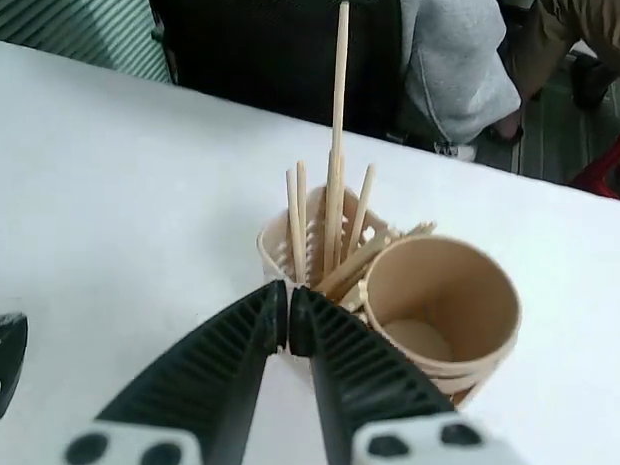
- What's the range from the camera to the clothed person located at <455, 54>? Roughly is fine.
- 20 in
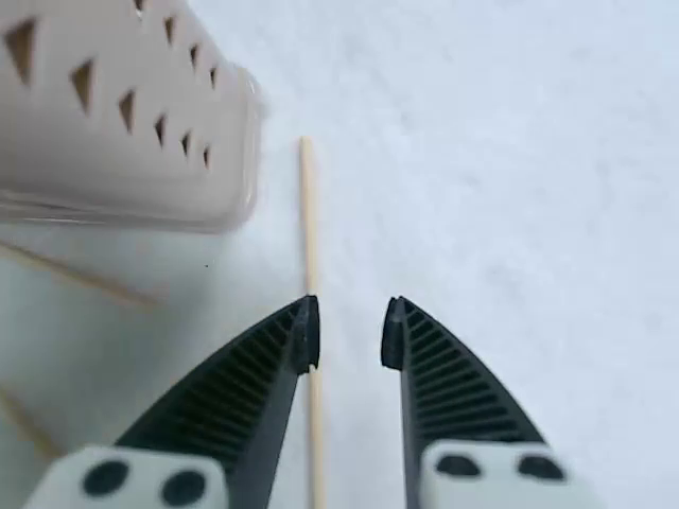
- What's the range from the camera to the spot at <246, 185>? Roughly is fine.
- 8 in
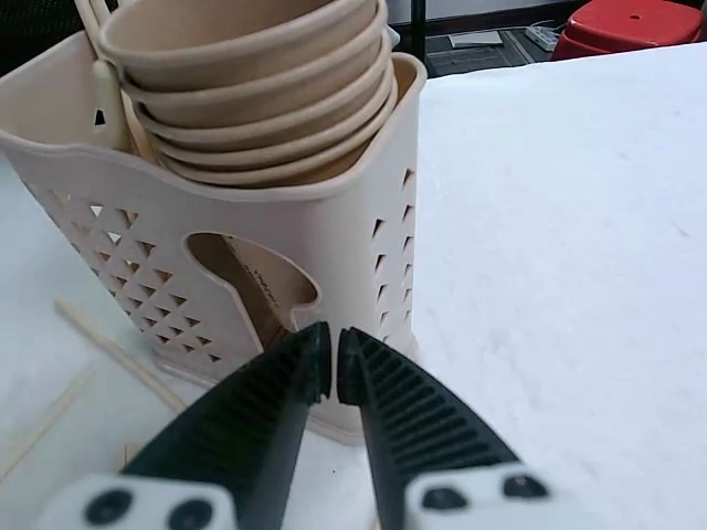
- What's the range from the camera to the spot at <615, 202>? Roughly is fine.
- 13 in
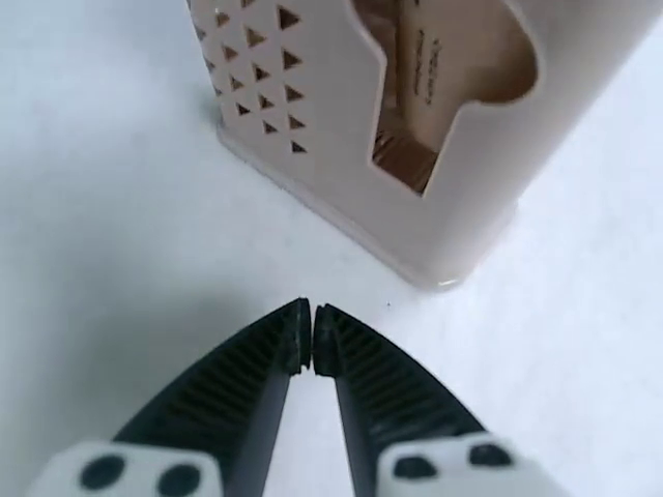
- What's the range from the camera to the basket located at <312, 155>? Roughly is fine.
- 7 in
